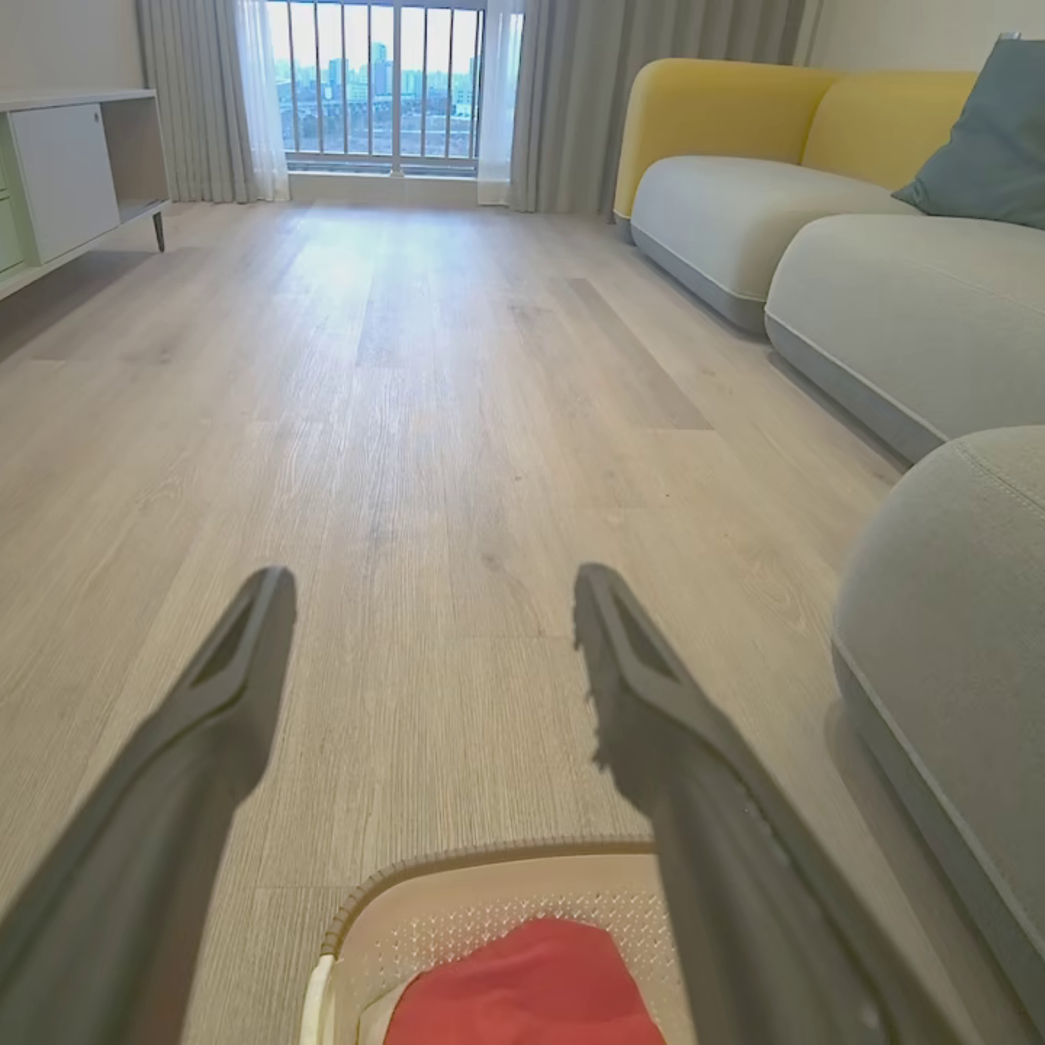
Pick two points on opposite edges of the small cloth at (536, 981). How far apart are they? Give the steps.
Actual size ≈ 15.3 cm
Endpoints: (411, 981), (633, 981)
Apparent size = 633 - 411 = 222 px
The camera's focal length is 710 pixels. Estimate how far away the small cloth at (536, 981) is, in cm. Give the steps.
Distance from the camera = focal length × actual size / apparent size = 710 × 15.3 / 222 = 48.9 cm
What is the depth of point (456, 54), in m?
3.534
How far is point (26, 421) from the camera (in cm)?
132.0
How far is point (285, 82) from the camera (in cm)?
344.0
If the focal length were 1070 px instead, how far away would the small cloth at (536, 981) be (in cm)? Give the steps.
Distance from the camera = focal length × actual size / apparent size = 1070 × 15.3 / 222 = 73.7 cm
